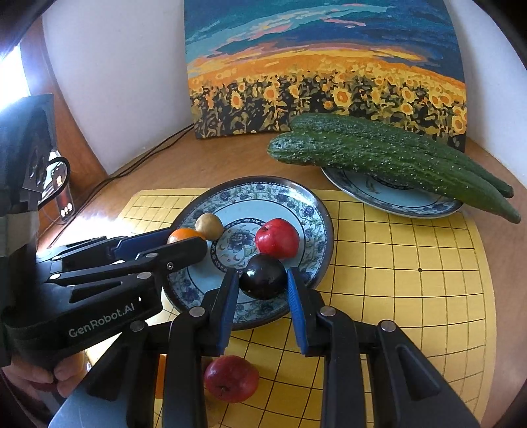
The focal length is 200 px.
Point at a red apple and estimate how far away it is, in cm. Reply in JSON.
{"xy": [277, 238], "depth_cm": 13.1}
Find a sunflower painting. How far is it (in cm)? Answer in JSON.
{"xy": [264, 63], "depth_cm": 24.7}
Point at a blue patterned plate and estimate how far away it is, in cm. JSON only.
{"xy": [246, 202], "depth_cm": 19.8}
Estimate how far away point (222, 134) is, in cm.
33.9
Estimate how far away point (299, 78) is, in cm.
24.4
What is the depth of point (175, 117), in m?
0.405
